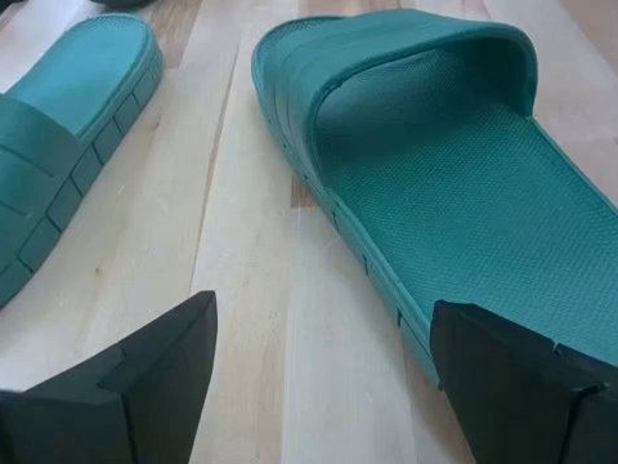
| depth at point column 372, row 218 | 167 mm |
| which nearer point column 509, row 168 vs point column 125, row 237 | point column 509, row 168 |
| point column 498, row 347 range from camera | 77 mm |
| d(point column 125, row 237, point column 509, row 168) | 178 mm |
